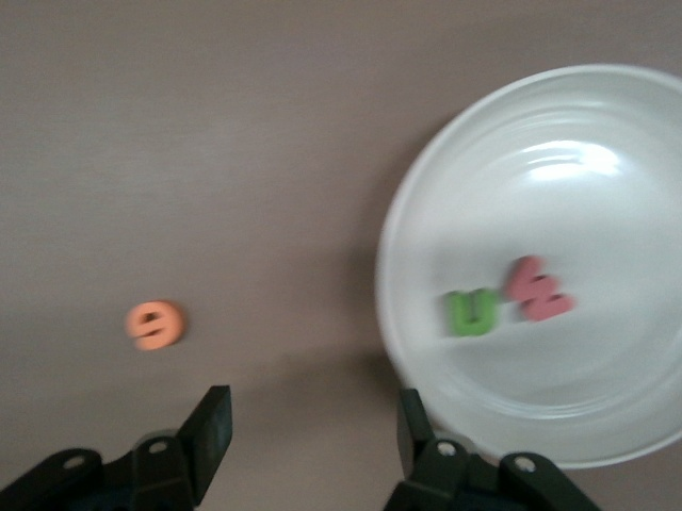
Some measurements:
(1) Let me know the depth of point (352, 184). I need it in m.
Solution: ~0.217 meters
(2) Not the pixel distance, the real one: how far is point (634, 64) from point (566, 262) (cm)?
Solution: ~10.8 centimeters
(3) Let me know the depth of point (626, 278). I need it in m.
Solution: ~0.219 meters
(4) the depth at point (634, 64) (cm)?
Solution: ~21.1 centimeters
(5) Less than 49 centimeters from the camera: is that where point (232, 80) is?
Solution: Yep
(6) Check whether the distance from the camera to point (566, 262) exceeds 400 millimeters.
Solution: Nope
